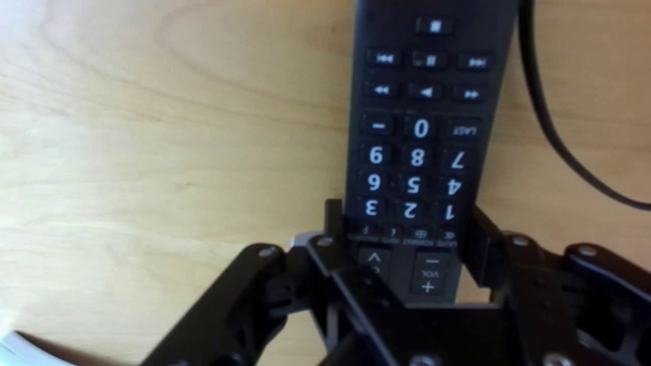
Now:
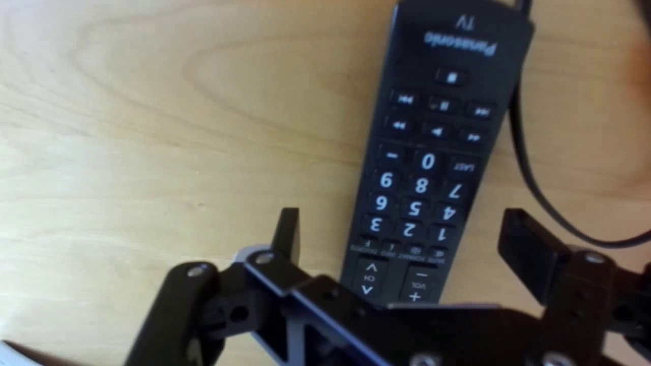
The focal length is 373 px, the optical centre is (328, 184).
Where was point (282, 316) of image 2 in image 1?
on the gripper
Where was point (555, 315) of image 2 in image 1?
on the gripper
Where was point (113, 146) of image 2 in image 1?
[94, 125]
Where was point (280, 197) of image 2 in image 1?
[271, 173]
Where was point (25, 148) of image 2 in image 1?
[9, 133]
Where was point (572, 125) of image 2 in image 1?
[601, 69]
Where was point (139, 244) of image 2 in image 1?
[132, 229]
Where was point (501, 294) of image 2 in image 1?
hidden
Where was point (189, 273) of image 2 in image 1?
on the gripper
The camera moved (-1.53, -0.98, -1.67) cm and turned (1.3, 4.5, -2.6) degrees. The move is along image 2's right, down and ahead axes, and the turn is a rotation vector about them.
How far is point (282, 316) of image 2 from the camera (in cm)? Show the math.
In image 1: it moves with the camera, so can't triangulate
Depth by eye: about 10.2 cm
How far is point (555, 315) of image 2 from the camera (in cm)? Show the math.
In image 1: it moves with the camera, so can't triangulate
Depth by eye: about 8.3 cm
